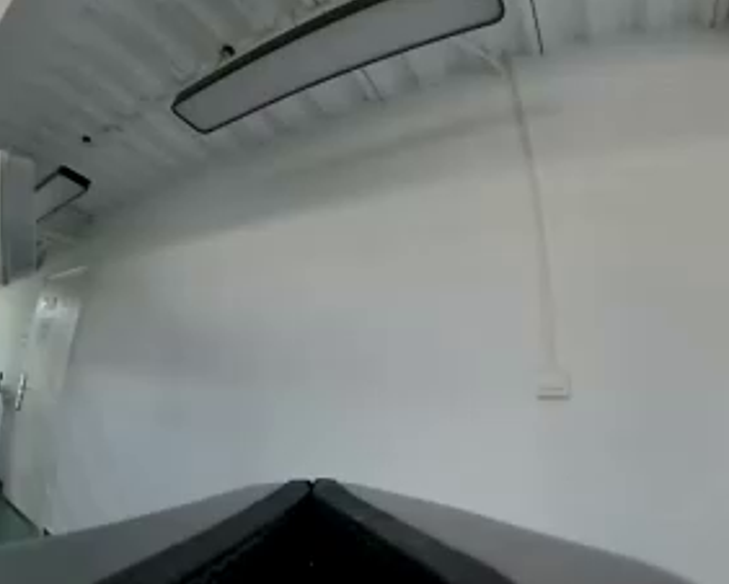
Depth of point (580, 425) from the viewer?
Point (580, 425) lies at roughly 0.88 m from the camera.
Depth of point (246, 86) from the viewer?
Point (246, 86) lies at roughly 1.08 m from the camera.
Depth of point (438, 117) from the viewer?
Point (438, 117) lies at roughly 1.36 m from the camera.
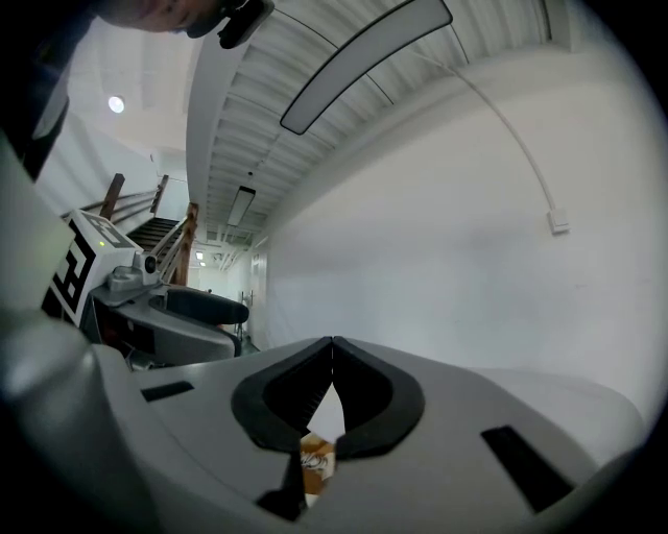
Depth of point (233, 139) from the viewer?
Point (233, 139) lies at roughly 1.05 m from the camera.
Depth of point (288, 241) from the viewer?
Point (288, 241) lies at roughly 1.73 m from the camera.
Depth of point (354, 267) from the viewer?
Point (354, 267) lies at roughly 0.98 m from the camera.
